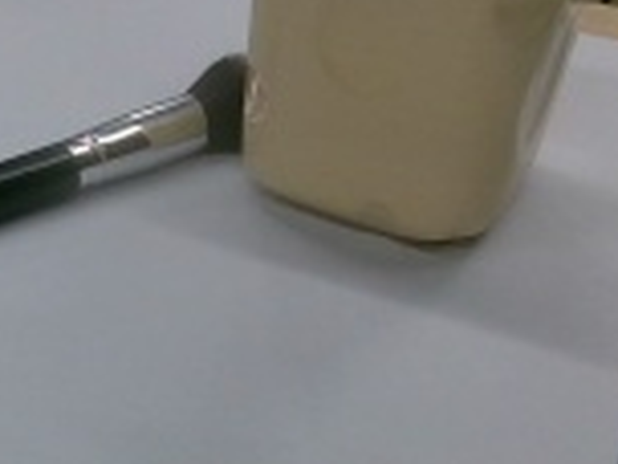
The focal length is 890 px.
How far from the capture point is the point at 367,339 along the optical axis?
24.5cm

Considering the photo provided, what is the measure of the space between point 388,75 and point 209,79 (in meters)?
0.08

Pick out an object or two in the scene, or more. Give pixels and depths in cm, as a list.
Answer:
- cup (416, 34): 24.2 cm
- powder brush (34, 185): 27.0 cm

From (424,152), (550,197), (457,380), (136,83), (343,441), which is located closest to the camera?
(343,441)

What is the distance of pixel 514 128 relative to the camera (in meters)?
0.26

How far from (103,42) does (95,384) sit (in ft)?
0.70

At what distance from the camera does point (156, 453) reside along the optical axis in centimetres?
20.1

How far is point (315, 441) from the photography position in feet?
0.69

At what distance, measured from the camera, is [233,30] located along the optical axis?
40.9cm

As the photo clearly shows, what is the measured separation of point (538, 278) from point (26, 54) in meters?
0.23

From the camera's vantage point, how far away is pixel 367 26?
24.6 centimetres

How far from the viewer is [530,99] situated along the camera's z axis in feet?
0.86

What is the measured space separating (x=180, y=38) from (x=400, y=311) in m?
0.20

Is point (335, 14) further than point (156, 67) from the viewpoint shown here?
No

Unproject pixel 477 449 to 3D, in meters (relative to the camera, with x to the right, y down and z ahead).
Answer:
(0.038, 0.051, 0.216)

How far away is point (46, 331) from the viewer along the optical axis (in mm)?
231

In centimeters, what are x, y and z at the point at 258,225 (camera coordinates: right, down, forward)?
(-1.7, -0.2, 28.3)
